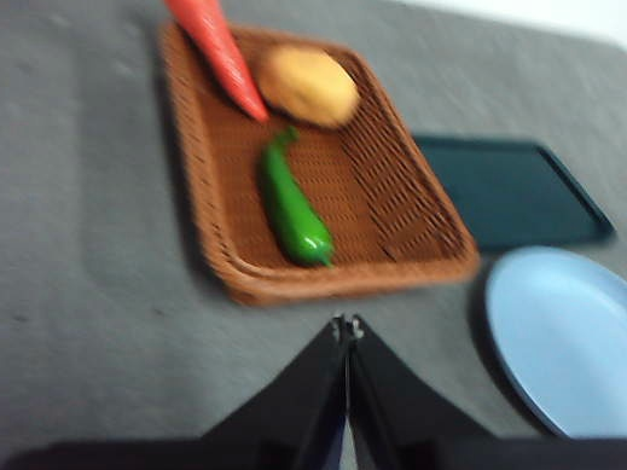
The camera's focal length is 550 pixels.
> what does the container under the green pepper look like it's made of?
woven wicker, or plastic made to look like it
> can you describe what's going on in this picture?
a brown woven basket sits on a dark grey surface, with a green pepper, a lumpy yellowish item and a long red vegetable-like thing in or over it. to the right there's a dark, flat rectangular tray or board and a light blue plate. the dark tips of a gripper poke in at the bottom.
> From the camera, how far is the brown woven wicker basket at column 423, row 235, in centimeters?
41.6
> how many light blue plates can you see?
just one
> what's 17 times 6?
102
